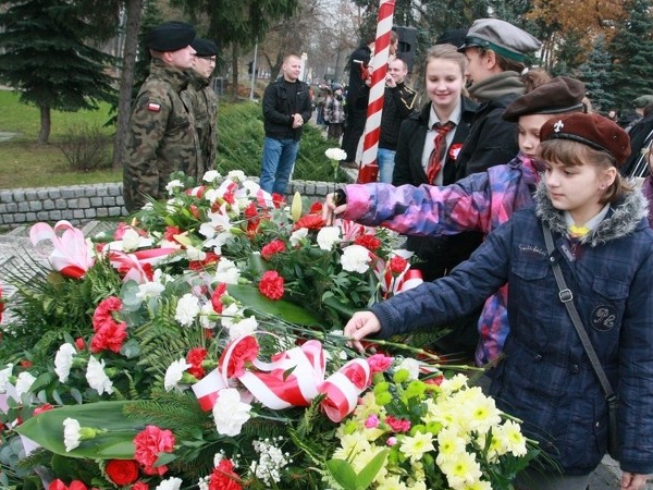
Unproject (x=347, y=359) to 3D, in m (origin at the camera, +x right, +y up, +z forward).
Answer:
(0.06, -0.31, 1.78)

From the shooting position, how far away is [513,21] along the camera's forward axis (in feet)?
80.7

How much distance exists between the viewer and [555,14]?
98.4 ft

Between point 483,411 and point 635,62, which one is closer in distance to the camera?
point 483,411

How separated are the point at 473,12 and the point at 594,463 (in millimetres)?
25194

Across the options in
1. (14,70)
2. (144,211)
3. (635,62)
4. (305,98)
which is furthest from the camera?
(635,62)

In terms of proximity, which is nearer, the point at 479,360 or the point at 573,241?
the point at 573,241

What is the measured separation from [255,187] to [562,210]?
4.29ft

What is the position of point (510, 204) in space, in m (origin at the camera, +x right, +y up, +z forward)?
(0.65, 0.14, 2.33)

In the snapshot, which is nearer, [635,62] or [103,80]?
[103,80]

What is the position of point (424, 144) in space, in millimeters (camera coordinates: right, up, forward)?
(464, 474, 3106)

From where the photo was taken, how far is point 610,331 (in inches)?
76.6

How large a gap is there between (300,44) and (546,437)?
125 feet

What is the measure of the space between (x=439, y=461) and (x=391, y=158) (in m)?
7.07

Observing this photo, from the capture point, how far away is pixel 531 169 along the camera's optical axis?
2298 mm

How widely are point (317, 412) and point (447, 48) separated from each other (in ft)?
6.63

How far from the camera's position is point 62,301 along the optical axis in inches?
79.2

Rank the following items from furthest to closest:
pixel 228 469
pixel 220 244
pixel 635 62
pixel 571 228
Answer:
pixel 635 62 → pixel 220 244 → pixel 571 228 → pixel 228 469

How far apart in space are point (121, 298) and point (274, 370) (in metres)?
0.59

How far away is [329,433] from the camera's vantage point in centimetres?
153

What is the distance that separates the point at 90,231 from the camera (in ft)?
23.1

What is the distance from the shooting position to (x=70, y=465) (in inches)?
61.6

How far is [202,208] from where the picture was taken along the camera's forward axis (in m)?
2.57
